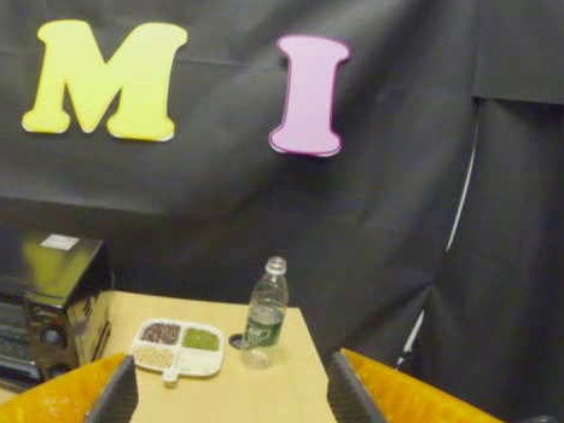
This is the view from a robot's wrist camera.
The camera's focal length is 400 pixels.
How far away from the viewer does the spot at pixel [268, 347] sit (centimetres)? No need to be exact. Just the number.
62

How far away from the viewer does the spot at pixel [16, 339] sit (centimetres)? No need to be exact. Just the number.
49

How far away from the viewer does the spot at pixel [352, 46] sit (centimetres)? No need to be exact. Just the number.
79

How far away from the viewer does the spot at pixel [172, 97] sit (centimetres)? No need to be exact. Just the number.
75

How far away from the viewer does the spot at pixel [296, 19] sit (centimetres)? No need to be exact. Just the number.
77

How far away from the viewer does the spot at pixel [275, 381] sit (centimetres)? No need to be exact. Just the number.
60

